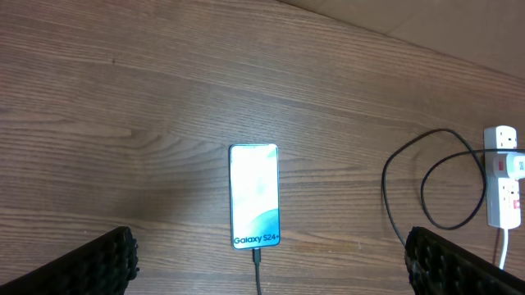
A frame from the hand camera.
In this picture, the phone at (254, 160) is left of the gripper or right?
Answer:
Left
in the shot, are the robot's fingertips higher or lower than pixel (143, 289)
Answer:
Higher
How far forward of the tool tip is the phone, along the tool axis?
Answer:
11.4 inches
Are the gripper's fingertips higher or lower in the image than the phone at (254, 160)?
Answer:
Lower
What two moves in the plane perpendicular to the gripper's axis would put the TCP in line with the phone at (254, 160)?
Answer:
0.5 inches to the left / 4.9 inches down
